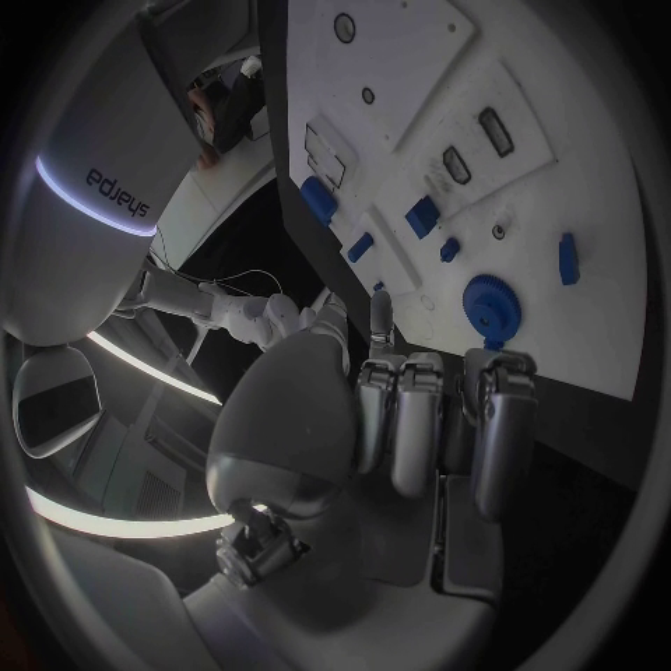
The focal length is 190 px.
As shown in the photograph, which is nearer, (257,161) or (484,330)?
(484,330)

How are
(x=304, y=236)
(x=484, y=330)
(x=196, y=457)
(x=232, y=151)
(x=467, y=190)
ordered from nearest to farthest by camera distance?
1. (x=467, y=190)
2. (x=484, y=330)
3. (x=304, y=236)
4. (x=232, y=151)
5. (x=196, y=457)

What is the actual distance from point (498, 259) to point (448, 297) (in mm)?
84

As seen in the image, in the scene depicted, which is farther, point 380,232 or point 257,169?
point 257,169

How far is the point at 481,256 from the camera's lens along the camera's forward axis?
12.9 centimetres

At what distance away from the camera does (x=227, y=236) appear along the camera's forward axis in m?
1.36

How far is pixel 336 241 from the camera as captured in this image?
1.250ft

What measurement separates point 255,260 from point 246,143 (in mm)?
1021

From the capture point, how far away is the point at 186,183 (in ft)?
4.03

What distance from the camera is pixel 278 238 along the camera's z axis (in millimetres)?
1452

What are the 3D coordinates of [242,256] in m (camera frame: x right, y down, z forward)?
(-0.799, -0.532, 1.411)

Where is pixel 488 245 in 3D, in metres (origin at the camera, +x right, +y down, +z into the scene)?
(0.117, -0.057, 0.117)

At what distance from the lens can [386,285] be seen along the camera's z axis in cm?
28.6

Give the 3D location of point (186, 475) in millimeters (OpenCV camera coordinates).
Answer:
(-1775, 1295, 1569)

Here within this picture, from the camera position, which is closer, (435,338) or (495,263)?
(495,263)

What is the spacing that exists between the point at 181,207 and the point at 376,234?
2015 millimetres

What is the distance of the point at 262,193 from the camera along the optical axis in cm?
141.4

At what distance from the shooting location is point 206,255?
131.4 centimetres

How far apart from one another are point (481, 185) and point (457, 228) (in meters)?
0.05

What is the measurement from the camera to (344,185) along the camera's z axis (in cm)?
22.5

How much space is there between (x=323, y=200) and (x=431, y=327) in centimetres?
22.1

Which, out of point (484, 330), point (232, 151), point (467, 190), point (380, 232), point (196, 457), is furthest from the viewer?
point (196, 457)

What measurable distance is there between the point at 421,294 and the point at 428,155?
0.16 m
